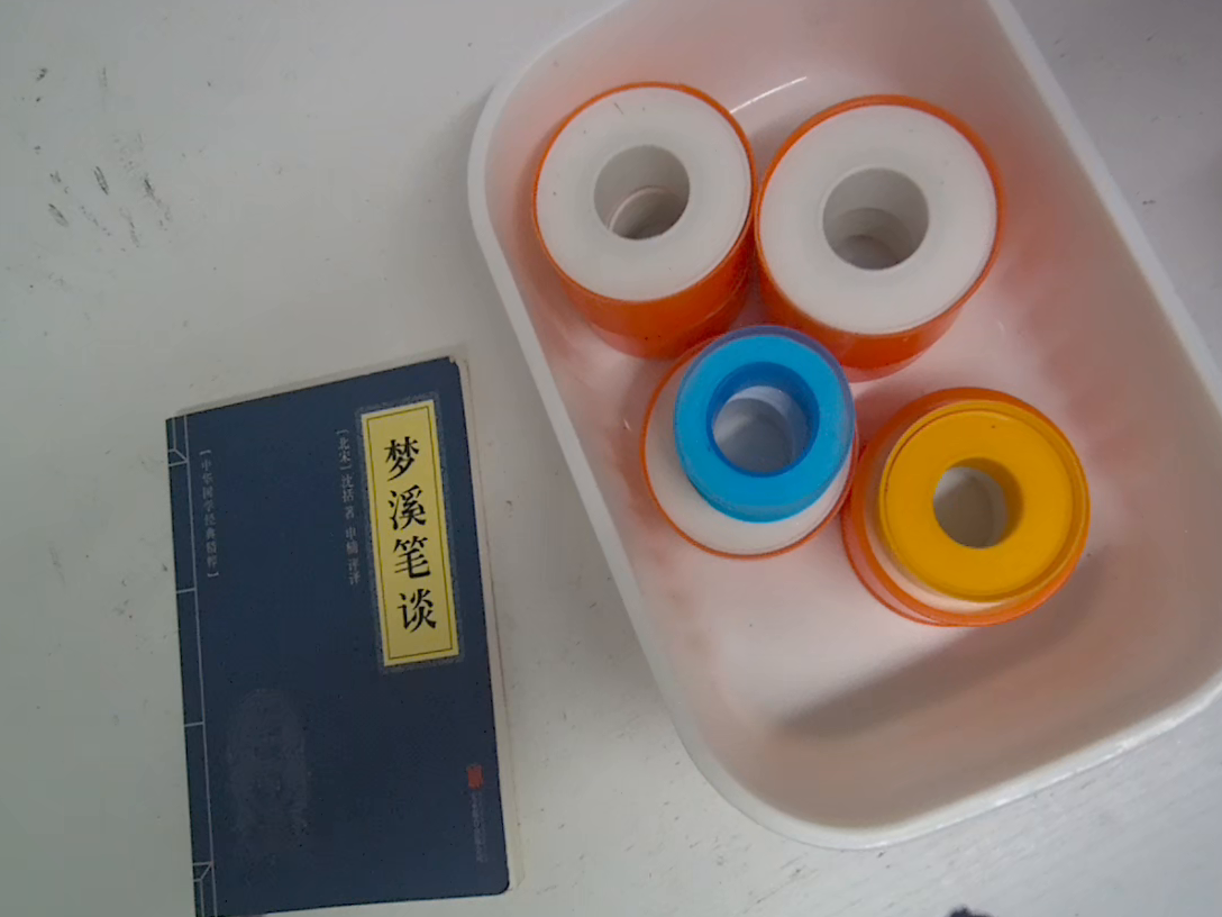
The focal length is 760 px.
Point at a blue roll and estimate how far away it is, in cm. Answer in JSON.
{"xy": [763, 399], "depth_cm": 24.3}
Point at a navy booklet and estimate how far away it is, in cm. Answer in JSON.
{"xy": [328, 534], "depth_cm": 29.0}
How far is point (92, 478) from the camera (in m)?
0.322
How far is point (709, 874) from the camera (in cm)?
26.4
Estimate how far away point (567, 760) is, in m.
0.276
